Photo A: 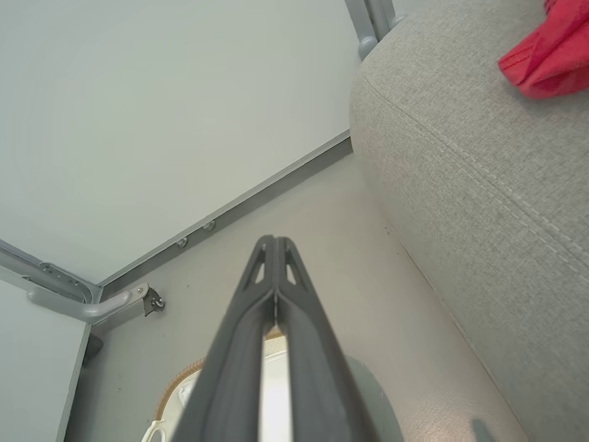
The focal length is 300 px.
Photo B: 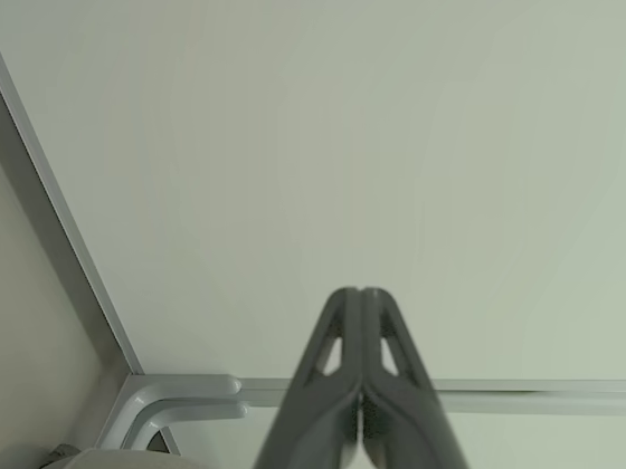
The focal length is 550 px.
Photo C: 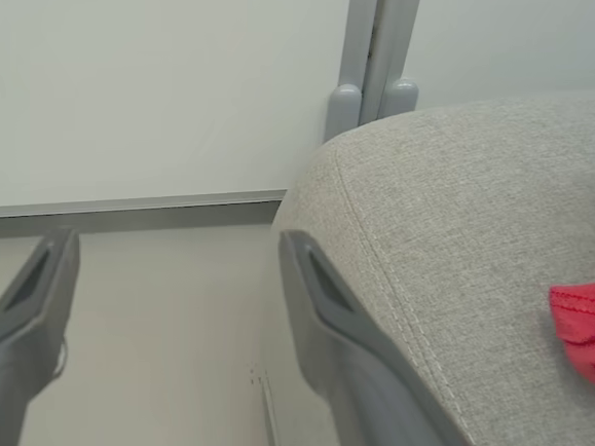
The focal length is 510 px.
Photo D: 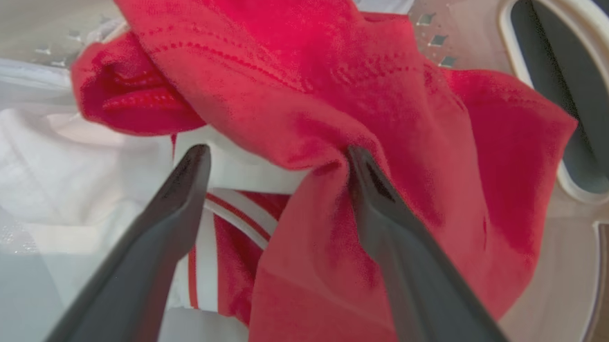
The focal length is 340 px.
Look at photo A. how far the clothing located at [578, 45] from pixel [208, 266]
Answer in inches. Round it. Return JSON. {"result_in": 33}
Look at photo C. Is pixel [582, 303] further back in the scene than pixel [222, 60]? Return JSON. {"result": false}
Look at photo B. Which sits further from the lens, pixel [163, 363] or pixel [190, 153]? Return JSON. {"result": "pixel [163, 363]"}
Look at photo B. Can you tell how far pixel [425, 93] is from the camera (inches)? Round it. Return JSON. {"result_in": 25}
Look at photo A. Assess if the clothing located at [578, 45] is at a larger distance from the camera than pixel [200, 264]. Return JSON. {"result": false}
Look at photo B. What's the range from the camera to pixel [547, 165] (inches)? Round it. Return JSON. {"result_in": 26}
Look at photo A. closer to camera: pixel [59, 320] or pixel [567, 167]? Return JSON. {"result": "pixel [567, 167]"}
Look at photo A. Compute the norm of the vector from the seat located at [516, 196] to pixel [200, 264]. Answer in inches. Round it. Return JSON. {"result_in": 32}
